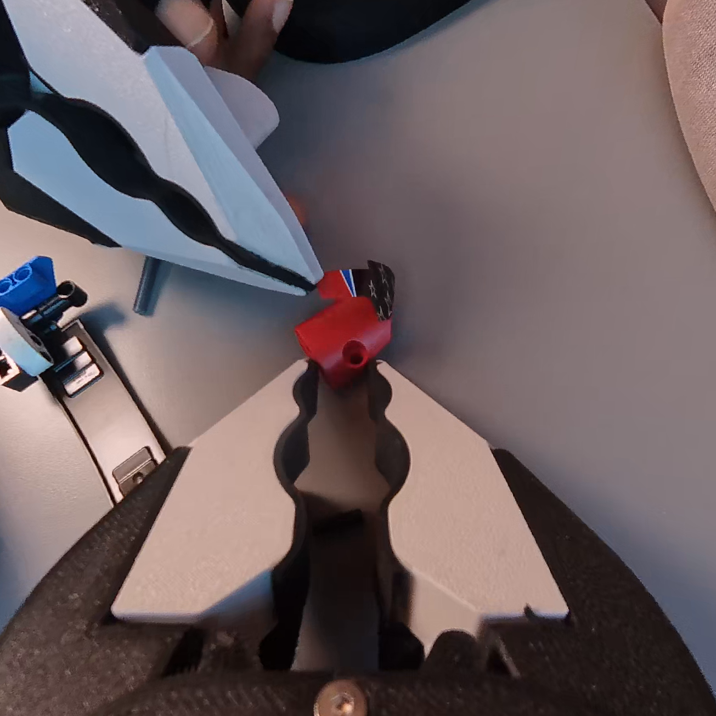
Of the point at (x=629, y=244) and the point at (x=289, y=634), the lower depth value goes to the point at (x=289, y=634).
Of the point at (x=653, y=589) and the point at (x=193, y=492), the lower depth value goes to the point at (x=193, y=492).
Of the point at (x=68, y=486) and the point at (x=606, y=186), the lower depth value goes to the point at (x=68, y=486).
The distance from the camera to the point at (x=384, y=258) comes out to 0.18 meters.
